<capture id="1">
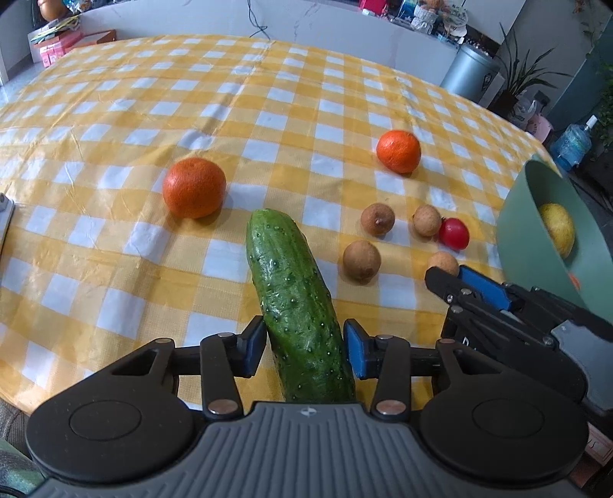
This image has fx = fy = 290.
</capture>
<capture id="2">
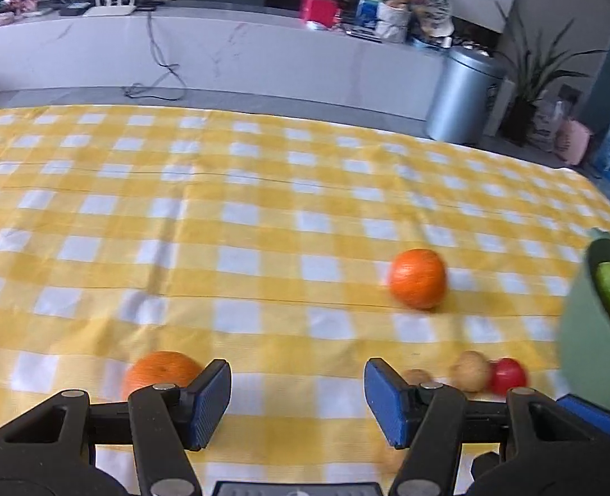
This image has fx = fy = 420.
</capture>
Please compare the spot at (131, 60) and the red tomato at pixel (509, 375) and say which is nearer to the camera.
The red tomato at pixel (509, 375)

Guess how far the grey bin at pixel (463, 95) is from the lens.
1.467 metres

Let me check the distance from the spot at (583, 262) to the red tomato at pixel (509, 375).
0.103 metres

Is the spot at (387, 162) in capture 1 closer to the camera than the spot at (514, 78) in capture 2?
Yes

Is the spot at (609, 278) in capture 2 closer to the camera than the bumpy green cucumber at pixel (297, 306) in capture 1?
No

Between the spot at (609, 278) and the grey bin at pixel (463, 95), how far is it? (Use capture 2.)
1.417 metres

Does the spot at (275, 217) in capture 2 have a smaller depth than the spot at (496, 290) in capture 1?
No

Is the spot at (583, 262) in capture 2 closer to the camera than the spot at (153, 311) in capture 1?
No

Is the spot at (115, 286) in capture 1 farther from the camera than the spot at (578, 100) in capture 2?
No

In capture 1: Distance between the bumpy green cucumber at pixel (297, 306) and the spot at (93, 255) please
0.157 metres

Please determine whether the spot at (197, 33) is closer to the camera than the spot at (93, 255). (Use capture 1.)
No

